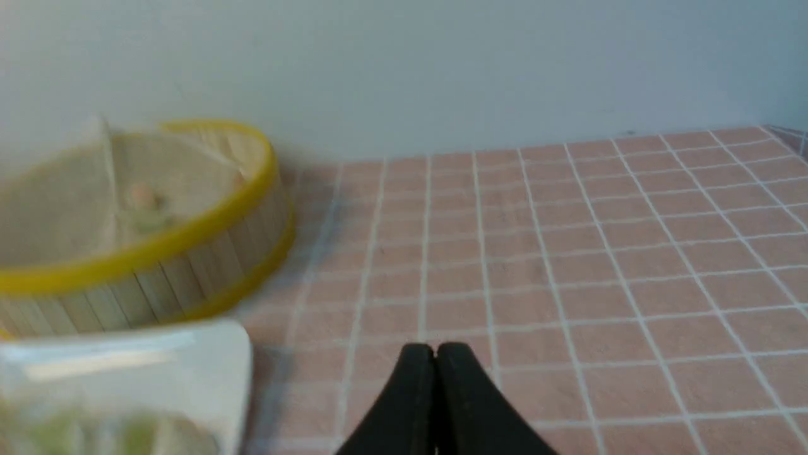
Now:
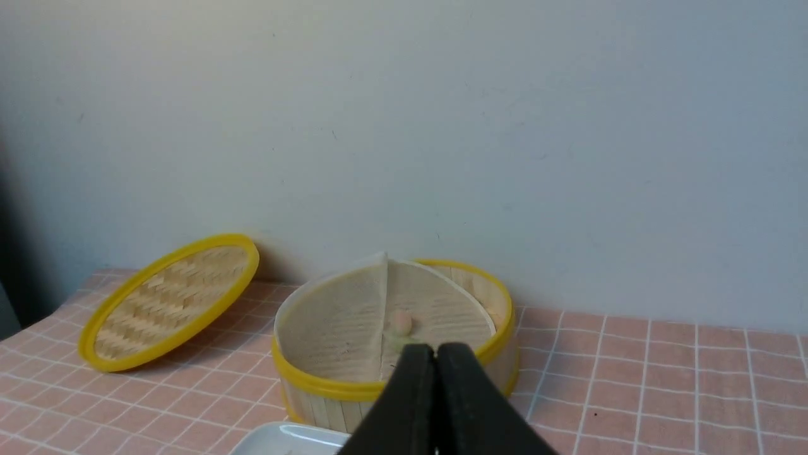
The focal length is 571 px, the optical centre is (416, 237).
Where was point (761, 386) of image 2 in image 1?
[537, 191]
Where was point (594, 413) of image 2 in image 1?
[381, 251]
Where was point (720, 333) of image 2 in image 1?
[496, 156]
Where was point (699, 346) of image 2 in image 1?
[478, 170]
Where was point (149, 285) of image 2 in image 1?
out of view
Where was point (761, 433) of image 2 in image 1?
[540, 230]
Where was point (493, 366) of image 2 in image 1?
[258, 220]
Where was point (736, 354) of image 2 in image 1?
[512, 170]
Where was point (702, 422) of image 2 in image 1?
[486, 234]
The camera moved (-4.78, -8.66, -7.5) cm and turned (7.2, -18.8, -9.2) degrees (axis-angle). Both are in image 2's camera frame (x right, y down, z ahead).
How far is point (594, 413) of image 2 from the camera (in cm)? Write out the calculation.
Same point in image 1: (381, 251)
Lens distortion: small
Without the rotation = (381, 251) rotated by (-7.2, 18.8, 9.2) degrees = (564, 335)
Disparity in y = 335 - 413 = -78 px
Pixels from centre = 335 - 237 = 98 px
Depth = (focal length * move down - pixels from centre * move ahead) / disparity = (571 * (-8.66) - 98 * (-7.5)) / (-78) = (-4944.86 - (-735)) / (-78) = -4209.86 / (-78) = 54.0 cm
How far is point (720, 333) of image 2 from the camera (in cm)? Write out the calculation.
Same point in image 1: (496, 156)
Lens distortion: small
Without the rotation = (496, 156) rotated by (-7.2, 18.8, 9.2) degrees = (710, 255)
Disparity in y = 255 - 333 = -78 px
Pixels from centre = 255 - 237 = 18 px
Depth = (focal length * move down - pixels from centre * move ahead) / disparity = (571 * (-8.66) - 18 * (-7.5)) / (-78) = (-4944.86 - (-135)) / (-78) = -4809.86 / (-78) = 61.7 cm
